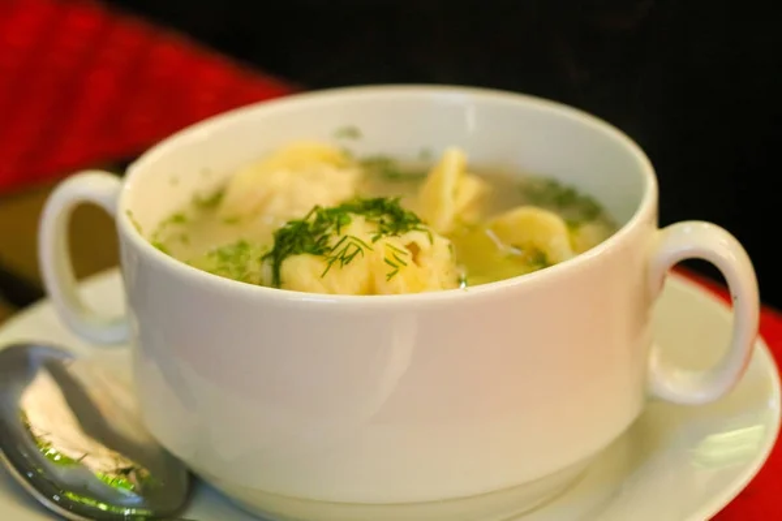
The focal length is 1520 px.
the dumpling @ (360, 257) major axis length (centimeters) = 4
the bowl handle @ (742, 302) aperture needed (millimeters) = 22
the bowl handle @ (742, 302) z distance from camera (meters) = 0.30
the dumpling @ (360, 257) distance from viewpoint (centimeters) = 30
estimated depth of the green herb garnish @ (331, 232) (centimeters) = 31
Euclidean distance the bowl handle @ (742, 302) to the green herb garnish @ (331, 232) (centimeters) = 8
